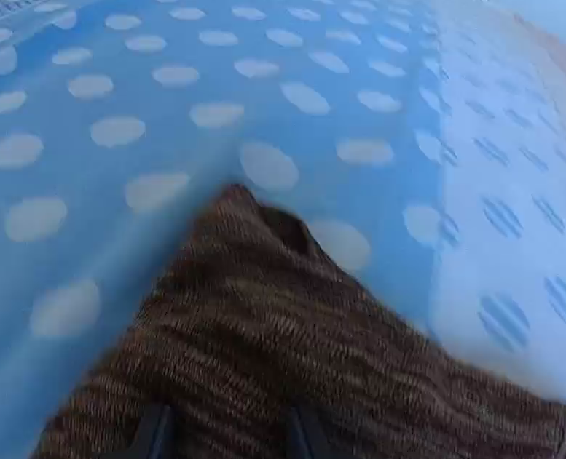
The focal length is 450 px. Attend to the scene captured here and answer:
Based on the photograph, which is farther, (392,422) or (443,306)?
(443,306)

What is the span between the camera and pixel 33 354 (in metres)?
0.133

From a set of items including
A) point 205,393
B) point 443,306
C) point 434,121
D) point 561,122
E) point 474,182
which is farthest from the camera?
point 561,122

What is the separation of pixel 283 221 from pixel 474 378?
0.296 feet

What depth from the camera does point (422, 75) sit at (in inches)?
14.07

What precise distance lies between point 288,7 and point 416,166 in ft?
0.856

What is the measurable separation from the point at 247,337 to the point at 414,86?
0.924 feet

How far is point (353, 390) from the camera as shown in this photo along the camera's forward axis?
12.0cm

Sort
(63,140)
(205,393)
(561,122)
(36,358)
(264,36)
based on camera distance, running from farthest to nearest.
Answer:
(561,122), (264,36), (63,140), (36,358), (205,393)

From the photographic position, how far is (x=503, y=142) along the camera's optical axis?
311mm

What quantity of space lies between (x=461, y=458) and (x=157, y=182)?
0.561ft

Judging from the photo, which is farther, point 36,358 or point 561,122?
point 561,122

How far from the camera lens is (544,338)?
0.612 ft

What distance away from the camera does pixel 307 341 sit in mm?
124

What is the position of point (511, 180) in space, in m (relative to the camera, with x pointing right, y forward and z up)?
(0.154, 0.274, 0.037)

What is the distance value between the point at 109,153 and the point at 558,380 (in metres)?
0.246

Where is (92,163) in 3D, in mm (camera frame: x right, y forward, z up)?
(-93, 209, 36)

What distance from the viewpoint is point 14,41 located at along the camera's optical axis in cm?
28.7

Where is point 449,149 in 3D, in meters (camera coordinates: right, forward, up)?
(0.109, 0.276, 0.054)

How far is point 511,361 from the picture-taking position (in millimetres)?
172

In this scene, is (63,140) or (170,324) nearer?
(170,324)

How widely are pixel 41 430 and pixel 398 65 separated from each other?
14.27 inches

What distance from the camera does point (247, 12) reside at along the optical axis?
38.8 cm
